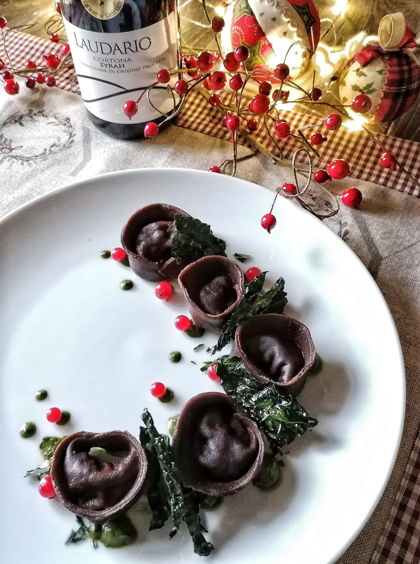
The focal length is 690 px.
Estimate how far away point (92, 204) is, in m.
0.488
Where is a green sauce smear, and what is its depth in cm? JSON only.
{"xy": [114, 533], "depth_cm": 35.4}
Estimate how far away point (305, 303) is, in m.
0.440
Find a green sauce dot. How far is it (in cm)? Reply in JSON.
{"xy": [269, 473], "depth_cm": 37.1}
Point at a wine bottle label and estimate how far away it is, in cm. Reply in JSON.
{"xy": [124, 69], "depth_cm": 48.5}
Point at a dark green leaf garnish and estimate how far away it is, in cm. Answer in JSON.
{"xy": [169, 488], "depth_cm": 35.1}
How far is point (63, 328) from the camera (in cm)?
43.5
